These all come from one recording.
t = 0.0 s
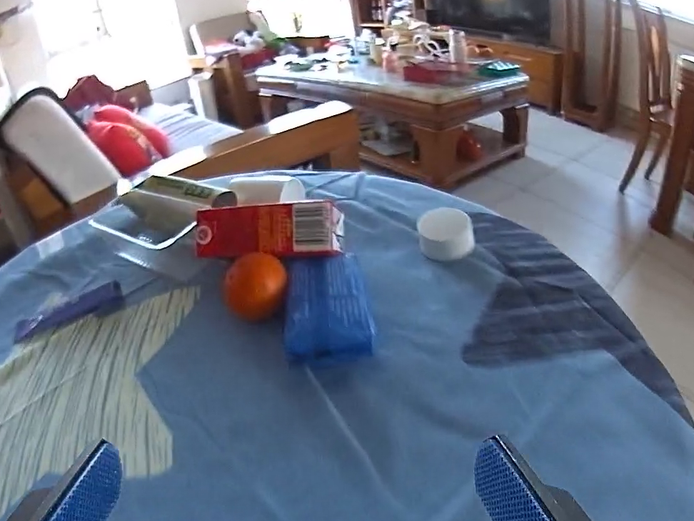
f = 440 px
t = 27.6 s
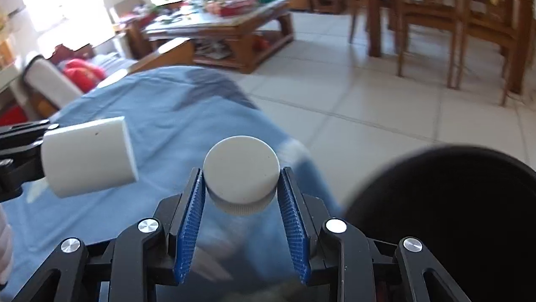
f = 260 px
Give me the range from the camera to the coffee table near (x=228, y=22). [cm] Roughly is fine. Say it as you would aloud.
two hundred centimetres
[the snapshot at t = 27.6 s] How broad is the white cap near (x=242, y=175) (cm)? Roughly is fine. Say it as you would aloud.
four centimetres
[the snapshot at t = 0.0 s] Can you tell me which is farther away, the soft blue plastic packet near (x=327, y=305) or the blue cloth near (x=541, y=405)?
the soft blue plastic packet
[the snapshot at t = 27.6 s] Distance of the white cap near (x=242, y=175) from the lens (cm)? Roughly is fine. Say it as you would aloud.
twelve centimetres
